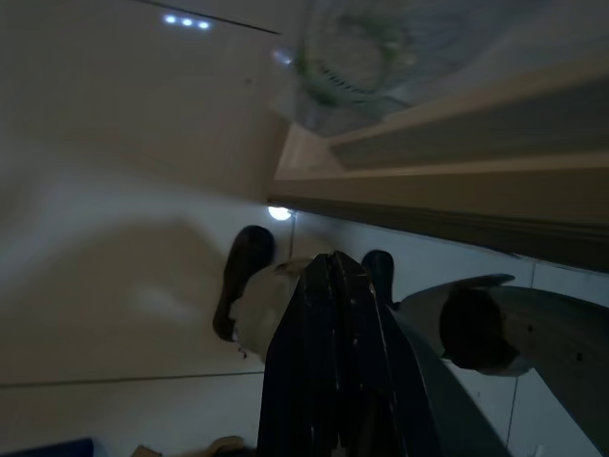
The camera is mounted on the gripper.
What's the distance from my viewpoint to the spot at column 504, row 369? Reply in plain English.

From the viewpoint of this photo, the spot at column 504, row 369 is 37.4 centimetres away.

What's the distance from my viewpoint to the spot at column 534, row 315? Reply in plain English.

From the viewpoint of this photo, the spot at column 534, row 315 is 32.6 centimetres away.

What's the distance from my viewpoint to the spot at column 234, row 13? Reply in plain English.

From the viewpoint of this photo, the spot at column 234, row 13 is 60.5 centimetres away.

